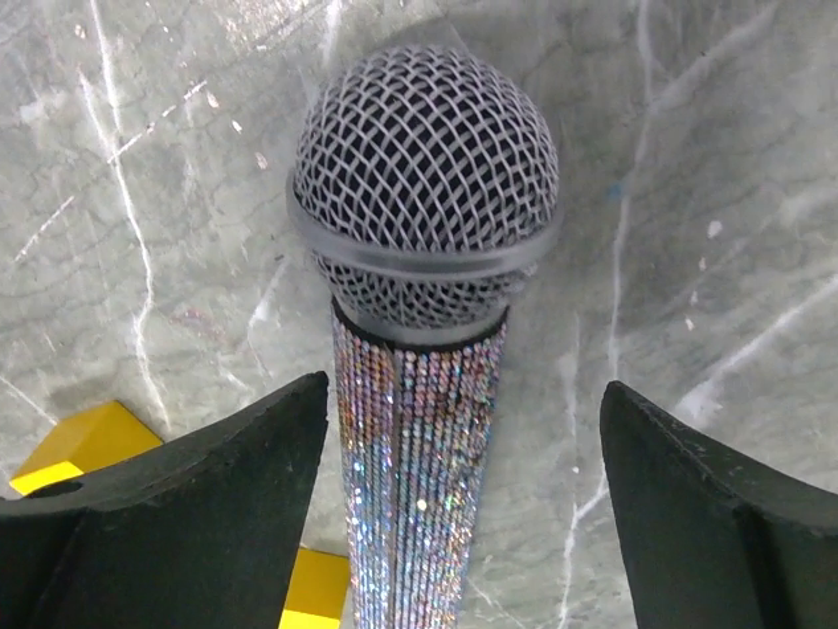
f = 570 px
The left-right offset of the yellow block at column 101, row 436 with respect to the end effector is 4.4 in to the left.
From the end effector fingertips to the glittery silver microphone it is 2.9 in.
